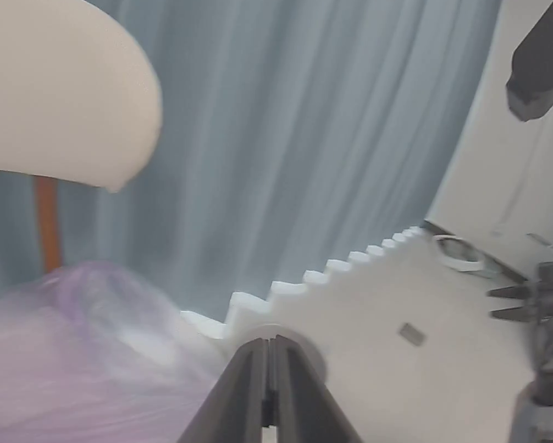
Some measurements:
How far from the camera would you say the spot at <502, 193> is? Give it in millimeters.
1828 mm
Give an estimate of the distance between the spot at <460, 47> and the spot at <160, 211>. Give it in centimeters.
155.4 cm
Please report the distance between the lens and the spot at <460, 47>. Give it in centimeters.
112.5 cm
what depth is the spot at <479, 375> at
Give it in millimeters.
960 mm
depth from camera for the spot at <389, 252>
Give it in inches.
66.3 in
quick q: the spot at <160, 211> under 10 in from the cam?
No
